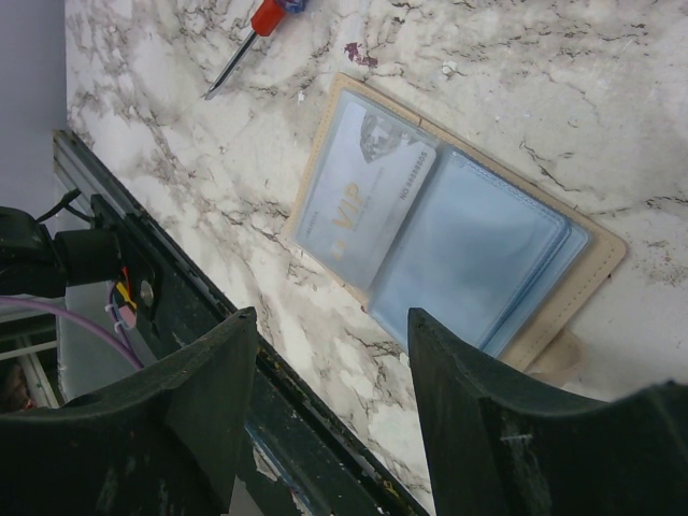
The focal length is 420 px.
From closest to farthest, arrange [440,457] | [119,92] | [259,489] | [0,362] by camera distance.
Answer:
[440,457] → [259,489] → [119,92] → [0,362]

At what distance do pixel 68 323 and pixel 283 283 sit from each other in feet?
2.183

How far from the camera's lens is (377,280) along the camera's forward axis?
223mm

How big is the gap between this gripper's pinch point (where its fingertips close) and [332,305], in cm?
11.4

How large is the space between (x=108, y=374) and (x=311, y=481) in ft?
1.508

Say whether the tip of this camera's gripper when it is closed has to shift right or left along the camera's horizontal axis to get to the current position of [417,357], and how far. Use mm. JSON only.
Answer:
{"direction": "right", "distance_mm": 27}

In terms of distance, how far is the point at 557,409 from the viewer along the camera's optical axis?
0.061 metres

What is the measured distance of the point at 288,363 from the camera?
305 mm

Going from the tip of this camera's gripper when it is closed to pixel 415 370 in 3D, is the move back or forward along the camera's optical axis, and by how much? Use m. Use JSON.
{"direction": "back", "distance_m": 0.022}

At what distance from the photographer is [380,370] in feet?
0.799

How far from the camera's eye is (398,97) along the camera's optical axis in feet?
0.676

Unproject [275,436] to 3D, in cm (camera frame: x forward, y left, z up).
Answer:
(33.4, 5.7, -14.0)

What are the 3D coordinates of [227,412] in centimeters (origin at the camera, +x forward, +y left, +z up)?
(10.9, 3.1, -3.9)

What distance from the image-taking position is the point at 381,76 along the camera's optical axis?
0.693ft

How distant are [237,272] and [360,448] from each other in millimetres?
162

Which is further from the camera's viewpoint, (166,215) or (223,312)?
(166,215)

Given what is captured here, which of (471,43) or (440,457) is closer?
(440,457)

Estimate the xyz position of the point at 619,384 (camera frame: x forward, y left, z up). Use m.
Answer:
(0.157, -0.103, -0.047)

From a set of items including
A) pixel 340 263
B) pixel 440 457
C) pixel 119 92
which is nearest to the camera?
pixel 440 457

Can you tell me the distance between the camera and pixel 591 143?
0.498 ft

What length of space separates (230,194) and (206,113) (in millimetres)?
68

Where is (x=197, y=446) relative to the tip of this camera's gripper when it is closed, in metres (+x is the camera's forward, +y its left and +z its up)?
(-0.060, 0.026, -0.020)

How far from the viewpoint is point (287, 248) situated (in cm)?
28.5

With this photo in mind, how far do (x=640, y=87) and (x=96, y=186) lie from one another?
572 millimetres

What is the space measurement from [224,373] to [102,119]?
508mm

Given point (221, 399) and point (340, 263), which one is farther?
point (340, 263)

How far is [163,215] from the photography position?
0.415m
